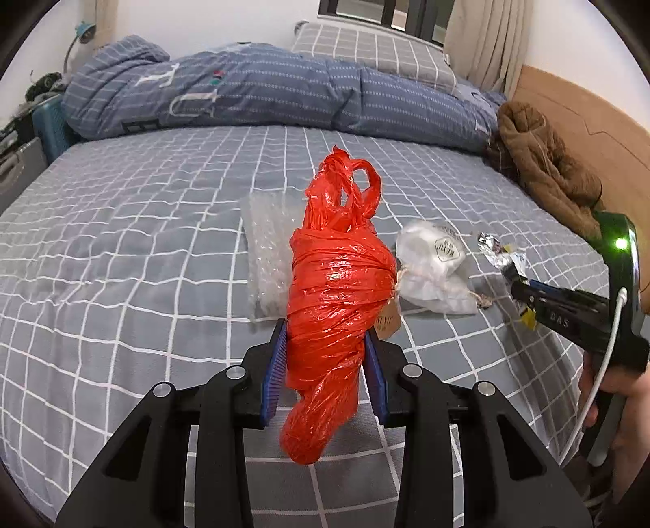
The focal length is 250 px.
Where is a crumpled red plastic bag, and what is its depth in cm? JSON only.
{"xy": [337, 284], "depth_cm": 10.4}
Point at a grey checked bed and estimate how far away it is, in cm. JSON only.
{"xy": [122, 244], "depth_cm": 21.4}
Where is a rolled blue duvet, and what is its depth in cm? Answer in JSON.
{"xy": [264, 98], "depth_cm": 53.0}
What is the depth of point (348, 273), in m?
0.106
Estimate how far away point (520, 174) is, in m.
0.609
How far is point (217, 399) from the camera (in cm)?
6.1
